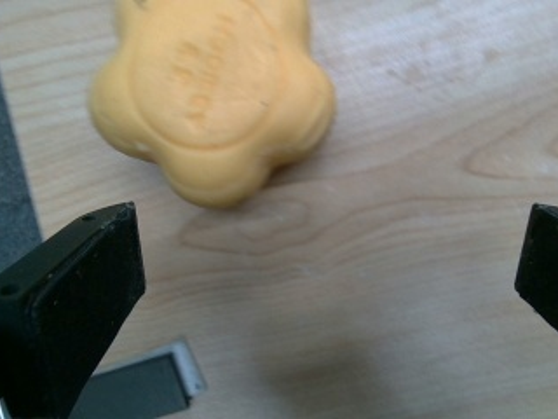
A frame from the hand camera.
Give a pixel on an orange soap, and its distance along the optical axis in cm.

(211, 93), 9.2 centimetres

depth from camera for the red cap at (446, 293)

I don't see the red cap anywhere in the frame.

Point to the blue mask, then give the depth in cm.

I can't spot any blue mask.

